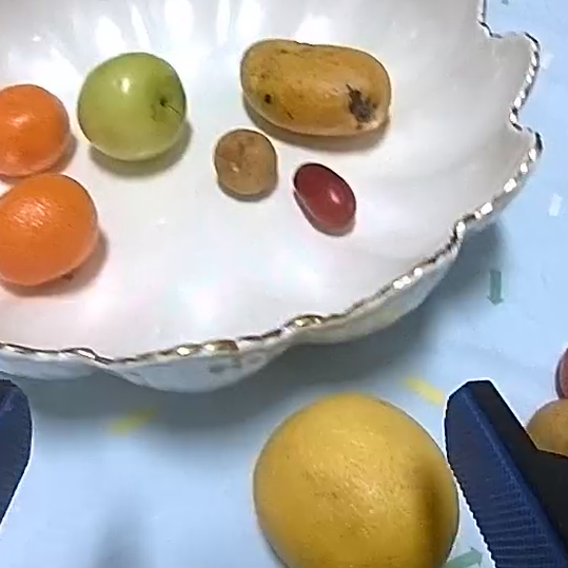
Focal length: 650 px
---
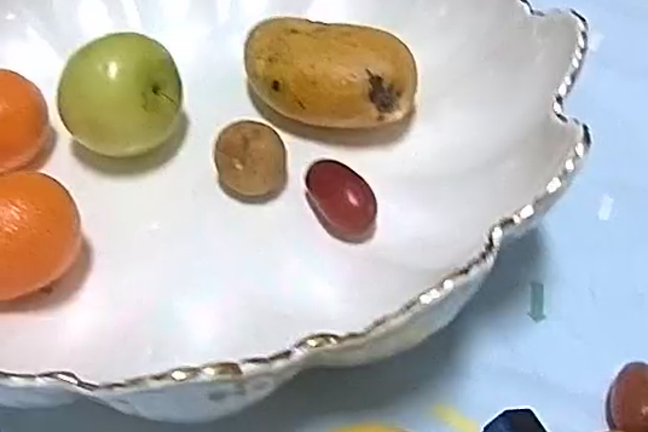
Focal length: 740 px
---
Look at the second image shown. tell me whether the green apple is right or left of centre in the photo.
left
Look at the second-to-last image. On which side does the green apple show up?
left
